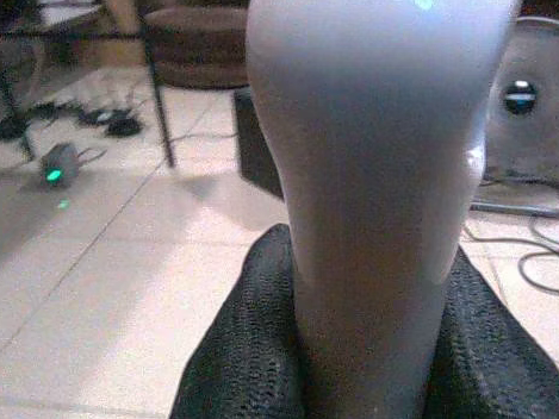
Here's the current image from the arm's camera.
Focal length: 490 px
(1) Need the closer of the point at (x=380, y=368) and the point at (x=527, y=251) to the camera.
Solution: the point at (x=380, y=368)
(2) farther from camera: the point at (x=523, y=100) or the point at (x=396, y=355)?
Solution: the point at (x=523, y=100)
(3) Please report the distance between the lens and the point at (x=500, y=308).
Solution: 7.4 cm
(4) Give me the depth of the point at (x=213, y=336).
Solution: 7.2 cm
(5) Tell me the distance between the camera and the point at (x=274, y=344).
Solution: 6.0 cm
